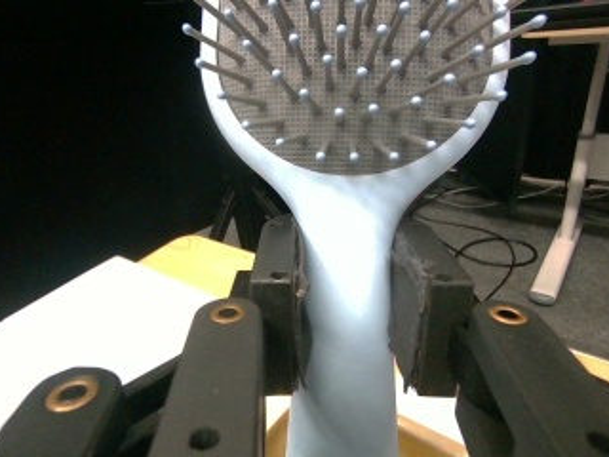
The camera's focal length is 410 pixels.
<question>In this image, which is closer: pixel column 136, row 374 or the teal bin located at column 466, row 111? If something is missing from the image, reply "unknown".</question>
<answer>unknown</answer>
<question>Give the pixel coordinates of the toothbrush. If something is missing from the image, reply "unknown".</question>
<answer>unknown</answer>
